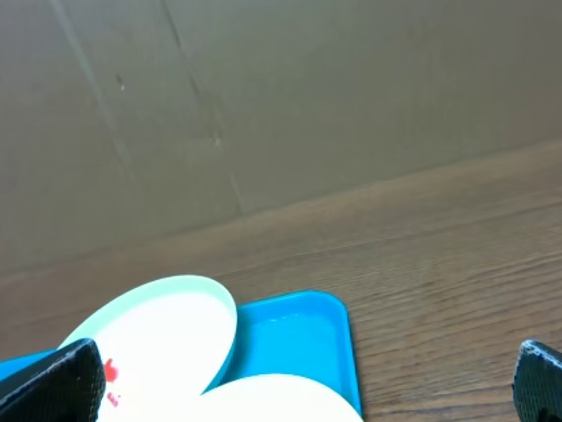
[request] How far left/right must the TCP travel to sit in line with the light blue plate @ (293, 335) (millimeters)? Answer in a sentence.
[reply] Measured left/right from the fingertips, the light blue plate @ (293, 335) sits 13 millimeters to the left.
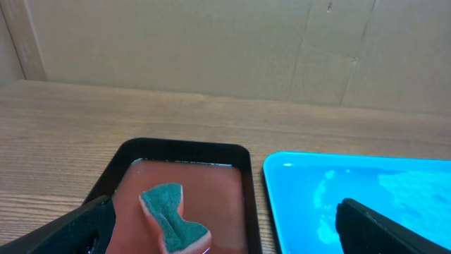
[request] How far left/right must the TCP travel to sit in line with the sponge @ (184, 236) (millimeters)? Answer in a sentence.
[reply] Measured left/right from the fingertips, the sponge @ (184, 236) sits 41 millimeters to the left.
